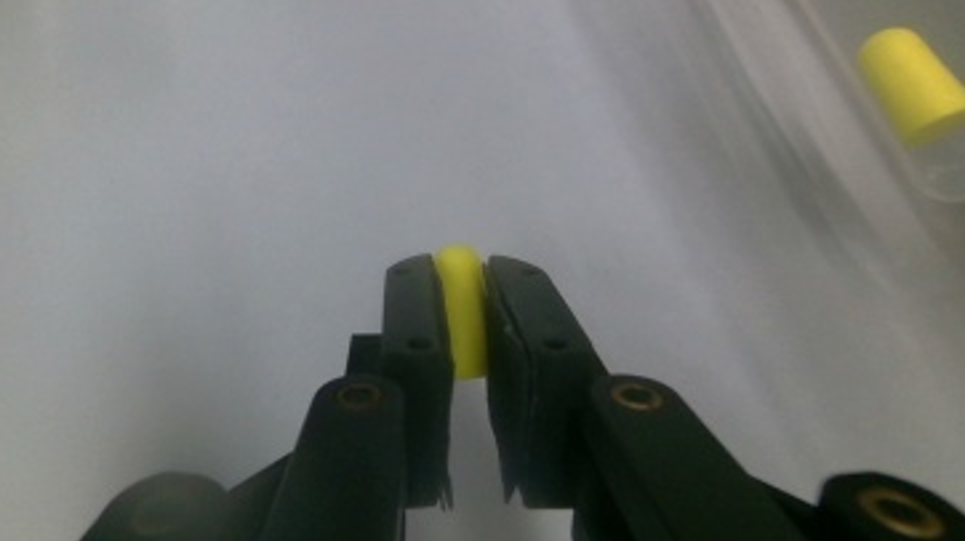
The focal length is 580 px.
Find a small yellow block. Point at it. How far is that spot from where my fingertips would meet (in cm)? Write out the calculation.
Where the fingertips would meet: pixel (455, 302), depth ≈ 11.2 cm
Small yellow block: pixel (923, 94), depth ≈ 11.1 cm
Ahead = object depth − fingertip depth = 11.1 − 11.2 = -0.1 cm
Right of the fingertips ≈ 9.0 cm
Down from the fingertips ≈ -4.0 cm
Distance = √(ahead² + right² + down²) = √((-0.1)² + 9.0² + (-4.0)²) = 9.8 cm
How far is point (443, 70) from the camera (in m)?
0.170
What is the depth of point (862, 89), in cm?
15.0
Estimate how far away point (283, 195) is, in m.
0.163
